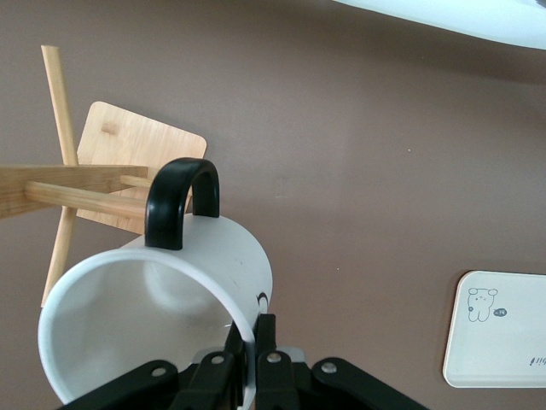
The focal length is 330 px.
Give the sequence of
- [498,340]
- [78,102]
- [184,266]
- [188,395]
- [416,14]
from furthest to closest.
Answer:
[498,340] → [416,14] → [78,102] → [184,266] → [188,395]

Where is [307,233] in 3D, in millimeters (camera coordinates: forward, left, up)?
(522, -50, -39)

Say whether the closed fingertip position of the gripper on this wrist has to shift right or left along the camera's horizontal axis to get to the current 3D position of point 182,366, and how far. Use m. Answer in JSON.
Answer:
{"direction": "left", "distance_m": 0.044}

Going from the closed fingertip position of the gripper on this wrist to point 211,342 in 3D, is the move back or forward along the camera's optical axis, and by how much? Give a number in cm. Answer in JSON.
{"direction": "forward", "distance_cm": 5.1}

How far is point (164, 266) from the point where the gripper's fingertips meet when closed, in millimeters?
77

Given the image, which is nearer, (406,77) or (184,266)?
(184,266)

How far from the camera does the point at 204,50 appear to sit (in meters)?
0.464

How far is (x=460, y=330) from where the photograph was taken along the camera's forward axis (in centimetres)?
58.8

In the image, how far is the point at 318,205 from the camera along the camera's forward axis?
0.519 metres

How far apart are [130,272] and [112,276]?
0.051ft

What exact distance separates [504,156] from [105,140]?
638 millimetres

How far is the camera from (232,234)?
0.569 feet

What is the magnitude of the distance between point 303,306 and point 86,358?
0.409 metres

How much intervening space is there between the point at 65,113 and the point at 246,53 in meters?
0.306

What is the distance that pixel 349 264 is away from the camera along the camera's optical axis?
54.0cm

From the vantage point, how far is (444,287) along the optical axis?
1.888 feet

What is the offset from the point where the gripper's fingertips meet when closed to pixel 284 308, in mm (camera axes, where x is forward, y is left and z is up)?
(366, -24, -98)

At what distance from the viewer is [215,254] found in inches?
5.75

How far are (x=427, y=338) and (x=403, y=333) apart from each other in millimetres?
51

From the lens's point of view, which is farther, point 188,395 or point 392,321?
point 392,321

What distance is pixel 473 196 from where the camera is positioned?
1.849 ft

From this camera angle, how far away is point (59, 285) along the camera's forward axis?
13.3 centimetres

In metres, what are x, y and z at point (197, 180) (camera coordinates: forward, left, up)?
(0.170, 0.040, 0.014)

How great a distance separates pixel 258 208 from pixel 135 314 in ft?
1.070

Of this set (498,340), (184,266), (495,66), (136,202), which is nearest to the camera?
(184,266)

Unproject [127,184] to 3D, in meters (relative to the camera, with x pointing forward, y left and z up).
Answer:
(0.340, 0.153, 0.025)

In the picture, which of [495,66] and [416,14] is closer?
[416,14]
